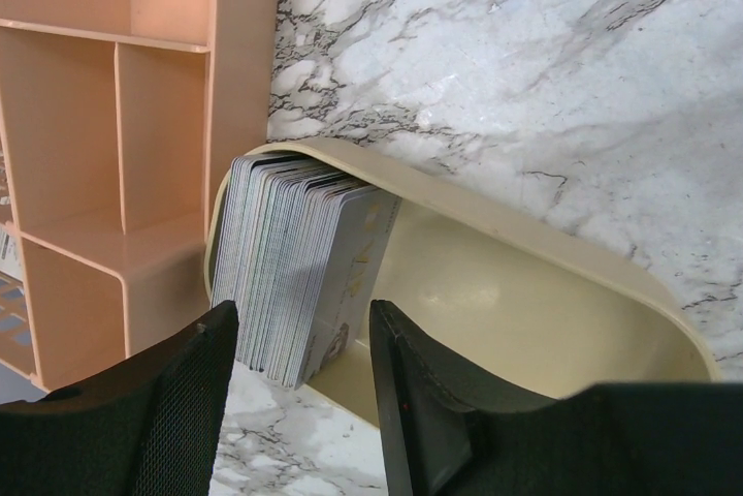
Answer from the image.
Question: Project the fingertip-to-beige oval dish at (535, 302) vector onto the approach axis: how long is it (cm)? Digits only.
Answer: 2.0

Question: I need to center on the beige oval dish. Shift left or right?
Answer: right

